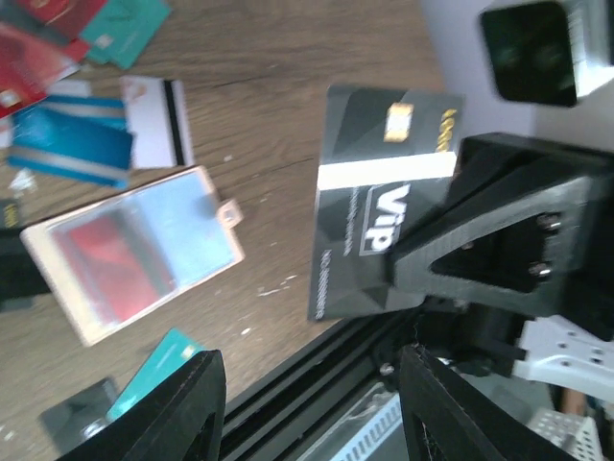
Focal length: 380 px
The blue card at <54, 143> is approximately 51 mm in width.
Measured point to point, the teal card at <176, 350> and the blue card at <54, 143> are 205 mm apart.
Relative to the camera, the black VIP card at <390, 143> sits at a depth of 126 mm.
